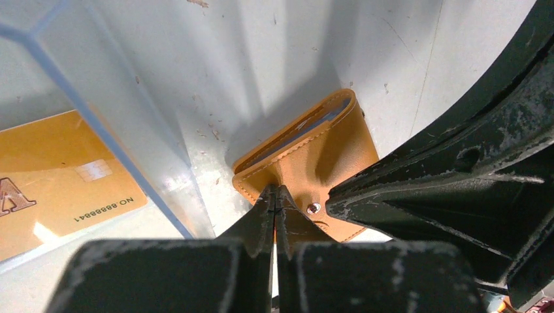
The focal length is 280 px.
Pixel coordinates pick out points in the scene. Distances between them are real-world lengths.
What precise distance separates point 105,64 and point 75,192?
0.182 feet

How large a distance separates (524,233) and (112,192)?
0.158 meters

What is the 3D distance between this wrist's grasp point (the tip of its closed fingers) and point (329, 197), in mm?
29

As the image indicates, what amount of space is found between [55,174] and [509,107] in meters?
0.156

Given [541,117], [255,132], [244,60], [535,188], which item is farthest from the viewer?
[255,132]

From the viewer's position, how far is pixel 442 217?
117 mm

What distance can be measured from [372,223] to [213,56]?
10.9 centimetres

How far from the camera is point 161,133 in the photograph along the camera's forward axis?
0.393 feet

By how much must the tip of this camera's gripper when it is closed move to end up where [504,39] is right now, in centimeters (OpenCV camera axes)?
(14.7, -9.5, 3.1)

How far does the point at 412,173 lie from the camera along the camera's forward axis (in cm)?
10.9

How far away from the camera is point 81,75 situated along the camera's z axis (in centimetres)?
9.6

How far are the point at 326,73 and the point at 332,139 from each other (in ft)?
0.108

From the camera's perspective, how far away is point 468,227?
0.367 ft

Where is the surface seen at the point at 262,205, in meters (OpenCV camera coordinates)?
(-0.006, 0.019, 0.112)

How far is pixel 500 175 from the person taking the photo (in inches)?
3.27

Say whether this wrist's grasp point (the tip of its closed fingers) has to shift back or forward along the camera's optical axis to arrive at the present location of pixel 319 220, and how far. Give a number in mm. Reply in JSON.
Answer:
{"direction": "forward", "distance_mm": 26}

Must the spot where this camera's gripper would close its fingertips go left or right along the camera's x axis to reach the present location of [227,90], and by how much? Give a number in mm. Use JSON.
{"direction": "left", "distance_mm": 21}

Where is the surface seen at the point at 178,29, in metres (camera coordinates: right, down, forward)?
(-0.036, -0.046, 0.100)

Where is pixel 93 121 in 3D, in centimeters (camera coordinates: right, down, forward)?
(-6.9, -1.3, 10.4)

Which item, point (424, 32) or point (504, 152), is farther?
point (424, 32)

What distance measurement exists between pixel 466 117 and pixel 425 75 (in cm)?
8.1

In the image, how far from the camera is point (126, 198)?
12.6cm

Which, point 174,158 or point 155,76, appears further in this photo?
point 174,158

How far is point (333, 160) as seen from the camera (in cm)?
15.2

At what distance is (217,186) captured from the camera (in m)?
0.151

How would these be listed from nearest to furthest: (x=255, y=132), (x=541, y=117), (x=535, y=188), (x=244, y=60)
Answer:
1. (x=541, y=117)
2. (x=535, y=188)
3. (x=244, y=60)
4. (x=255, y=132)

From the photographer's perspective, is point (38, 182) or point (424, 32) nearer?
point (38, 182)
